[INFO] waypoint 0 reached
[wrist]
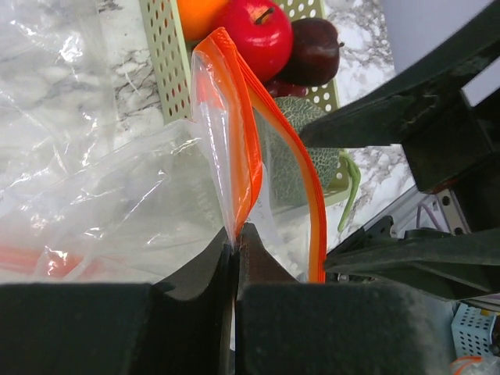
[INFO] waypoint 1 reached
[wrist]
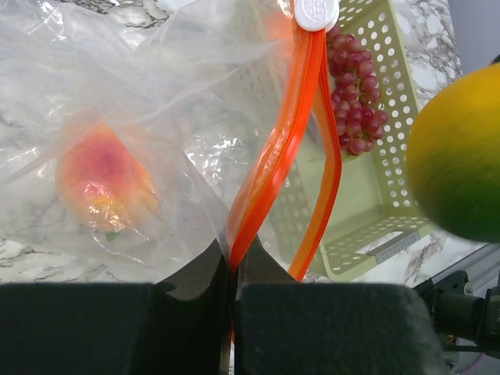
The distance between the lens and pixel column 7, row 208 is 22.9 cm.
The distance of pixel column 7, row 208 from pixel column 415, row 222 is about 41.5 cm.
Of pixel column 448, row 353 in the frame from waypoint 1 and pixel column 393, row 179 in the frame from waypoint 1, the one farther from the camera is pixel column 448, row 353 in the frame from waypoint 1.
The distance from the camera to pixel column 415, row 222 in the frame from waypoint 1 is 37.7 cm.
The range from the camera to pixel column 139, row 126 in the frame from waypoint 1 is 28.1 cm.
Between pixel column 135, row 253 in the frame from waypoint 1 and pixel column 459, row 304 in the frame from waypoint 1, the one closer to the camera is pixel column 135, row 253 in the frame from waypoint 1.
